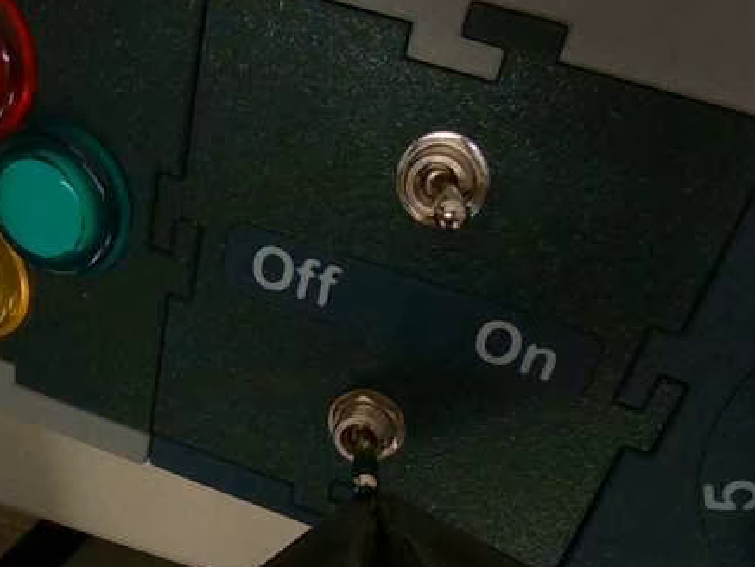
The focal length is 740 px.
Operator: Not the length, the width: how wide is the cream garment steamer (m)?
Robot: I don't see any cream garment steamer in this image.
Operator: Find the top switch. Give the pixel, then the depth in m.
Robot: (444,178), 0.127m
